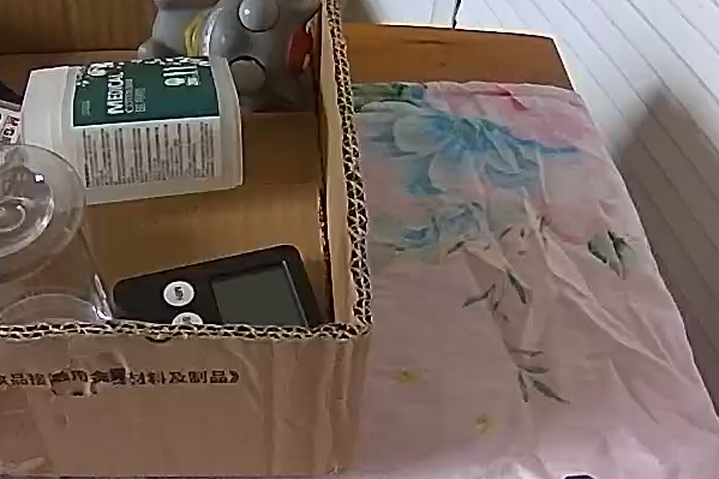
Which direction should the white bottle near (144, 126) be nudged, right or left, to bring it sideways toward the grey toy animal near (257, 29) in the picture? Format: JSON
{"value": "right"}
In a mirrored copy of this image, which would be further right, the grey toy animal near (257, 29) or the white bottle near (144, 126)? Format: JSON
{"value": "the white bottle"}
